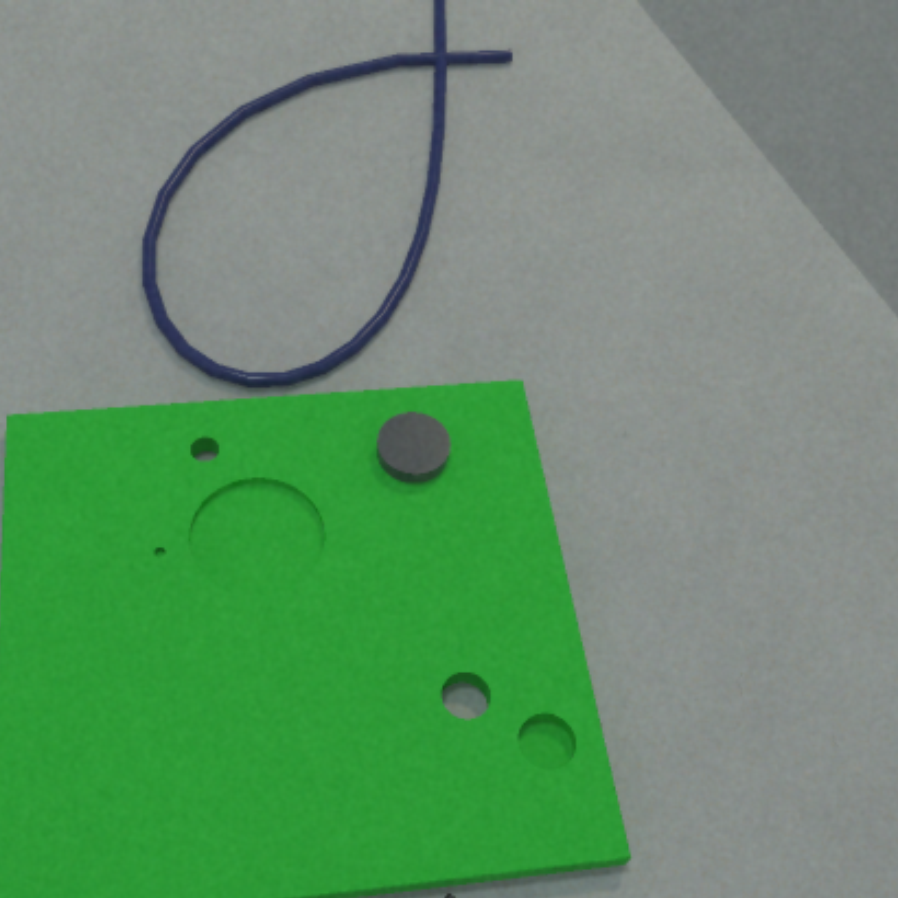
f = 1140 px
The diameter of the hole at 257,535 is 4.9 centimeters.
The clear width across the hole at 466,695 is 1.7 centimeters.
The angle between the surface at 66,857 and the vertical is 90°.
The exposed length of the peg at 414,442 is 0.7 centimeters.
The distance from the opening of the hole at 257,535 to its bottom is 0.4 centimeters.
